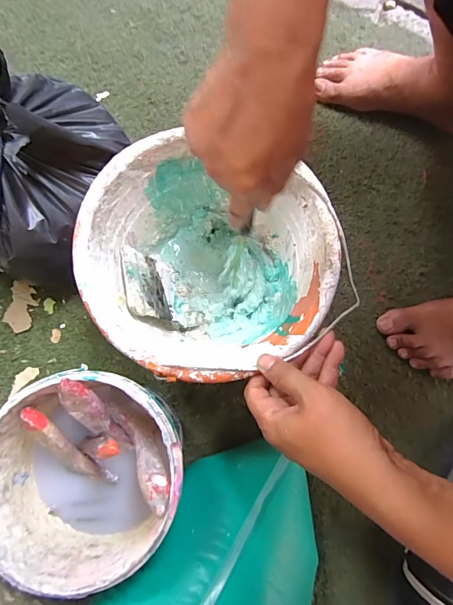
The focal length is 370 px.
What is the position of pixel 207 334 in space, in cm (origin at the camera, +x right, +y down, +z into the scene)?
(-2.3, 4.0, 45.7)

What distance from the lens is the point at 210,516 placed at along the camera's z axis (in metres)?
0.363

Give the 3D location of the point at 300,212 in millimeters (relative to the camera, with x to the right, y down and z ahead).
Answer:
(78, -94, 384)

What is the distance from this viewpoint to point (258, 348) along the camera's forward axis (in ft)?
1.190

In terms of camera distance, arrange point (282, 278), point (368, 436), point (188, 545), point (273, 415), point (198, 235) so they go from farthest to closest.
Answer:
point (198, 235) > point (282, 278) > point (188, 545) > point (273, 415) > point (368, 436)

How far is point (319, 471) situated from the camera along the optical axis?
0.850 feet

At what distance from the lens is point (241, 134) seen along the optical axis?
0.242 meters

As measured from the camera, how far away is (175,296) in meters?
0.446

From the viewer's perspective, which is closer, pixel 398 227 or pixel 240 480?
pixel 240 480

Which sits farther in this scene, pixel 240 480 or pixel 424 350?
pixel 424 350

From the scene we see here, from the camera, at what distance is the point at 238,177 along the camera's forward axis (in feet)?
0.846

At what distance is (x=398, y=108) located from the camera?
20.46 inches

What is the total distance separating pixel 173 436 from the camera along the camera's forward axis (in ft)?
1.001

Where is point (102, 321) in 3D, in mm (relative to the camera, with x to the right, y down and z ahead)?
(-111, 17, 328)

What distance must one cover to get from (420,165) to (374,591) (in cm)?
55.2

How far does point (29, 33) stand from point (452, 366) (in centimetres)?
75.9

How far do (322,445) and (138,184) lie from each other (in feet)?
0.986

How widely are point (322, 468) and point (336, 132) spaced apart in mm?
474

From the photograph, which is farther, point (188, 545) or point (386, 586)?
point (386, 586)

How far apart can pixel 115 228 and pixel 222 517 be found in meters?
0.311

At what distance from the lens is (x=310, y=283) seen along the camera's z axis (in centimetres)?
37.4

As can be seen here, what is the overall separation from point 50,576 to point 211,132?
0.355m

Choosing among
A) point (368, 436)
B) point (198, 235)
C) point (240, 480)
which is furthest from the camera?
point (198, 235)
